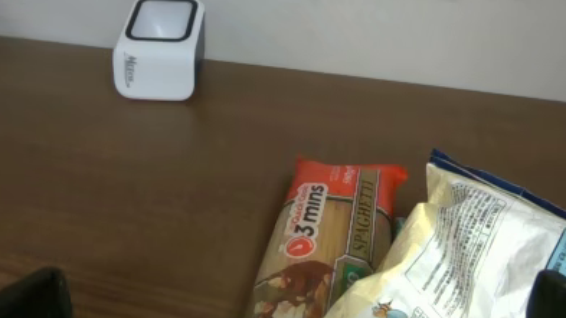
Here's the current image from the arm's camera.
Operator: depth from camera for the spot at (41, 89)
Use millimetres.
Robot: ~551 millimetres
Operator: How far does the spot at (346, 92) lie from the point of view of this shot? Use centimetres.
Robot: ~58.2 centimetres
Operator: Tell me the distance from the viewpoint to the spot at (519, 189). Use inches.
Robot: ~10.9 inches
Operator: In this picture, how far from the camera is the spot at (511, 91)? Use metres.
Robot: ~0.599 metres
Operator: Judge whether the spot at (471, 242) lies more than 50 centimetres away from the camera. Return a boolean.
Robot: false
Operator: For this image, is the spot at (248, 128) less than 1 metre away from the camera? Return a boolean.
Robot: true
